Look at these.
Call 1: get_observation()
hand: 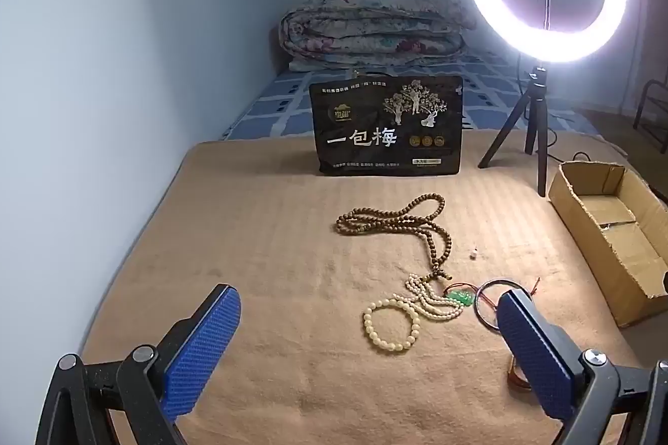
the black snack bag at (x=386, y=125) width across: 158 mm.
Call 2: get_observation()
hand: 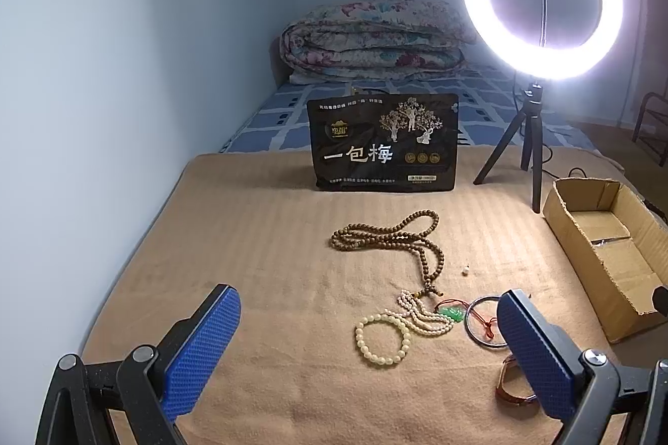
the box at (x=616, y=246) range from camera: 362 mm.
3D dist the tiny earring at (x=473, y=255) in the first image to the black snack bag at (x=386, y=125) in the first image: 241 mm.
